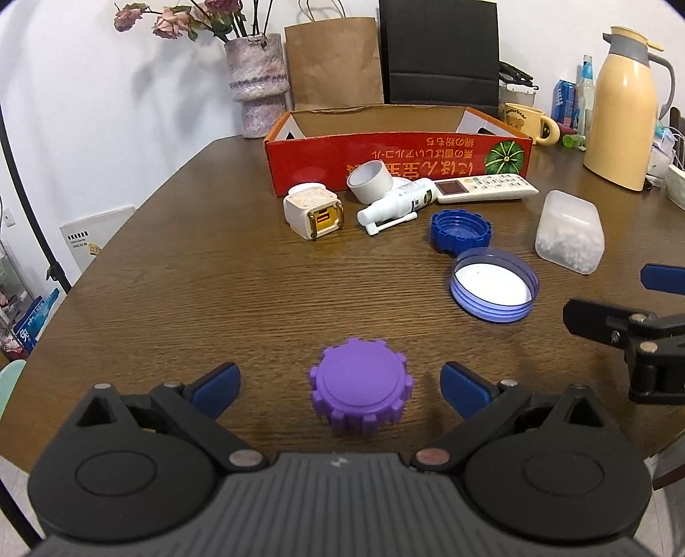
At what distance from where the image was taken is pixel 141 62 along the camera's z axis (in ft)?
1.852

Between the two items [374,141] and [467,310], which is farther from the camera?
[374,141]

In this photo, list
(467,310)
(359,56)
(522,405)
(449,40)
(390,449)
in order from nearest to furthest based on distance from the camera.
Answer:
(522,405), (390,449), (467,310), (449,40), (359,56)

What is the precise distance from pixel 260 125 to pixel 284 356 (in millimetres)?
597

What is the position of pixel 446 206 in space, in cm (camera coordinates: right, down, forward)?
(11.2, -8.4, 31.9)

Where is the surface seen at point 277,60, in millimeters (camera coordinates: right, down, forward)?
(-131, -473, 540)

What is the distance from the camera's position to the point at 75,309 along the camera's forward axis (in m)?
0.238

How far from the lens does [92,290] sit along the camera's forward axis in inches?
10.20

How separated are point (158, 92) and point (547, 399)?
949mm

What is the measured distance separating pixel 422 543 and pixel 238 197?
0.405 m

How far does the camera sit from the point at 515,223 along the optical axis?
0.289 metres

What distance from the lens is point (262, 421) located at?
0.513 ft

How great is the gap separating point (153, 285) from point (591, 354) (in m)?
0.354

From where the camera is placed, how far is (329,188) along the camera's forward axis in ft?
1.179

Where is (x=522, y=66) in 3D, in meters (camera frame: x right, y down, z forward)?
(0.480, -0.575, 0.589)

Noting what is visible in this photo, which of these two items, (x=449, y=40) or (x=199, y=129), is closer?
(x=449, y=40)

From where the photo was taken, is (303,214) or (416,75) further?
(416,75)

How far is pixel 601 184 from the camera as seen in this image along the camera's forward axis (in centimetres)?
39.5

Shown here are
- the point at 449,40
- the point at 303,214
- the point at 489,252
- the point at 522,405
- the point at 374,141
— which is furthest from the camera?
the point at 449,40

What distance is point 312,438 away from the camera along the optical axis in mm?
148

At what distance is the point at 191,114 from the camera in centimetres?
68.4

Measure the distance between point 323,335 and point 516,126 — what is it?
630 mm

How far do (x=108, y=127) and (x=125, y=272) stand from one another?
2.465ft
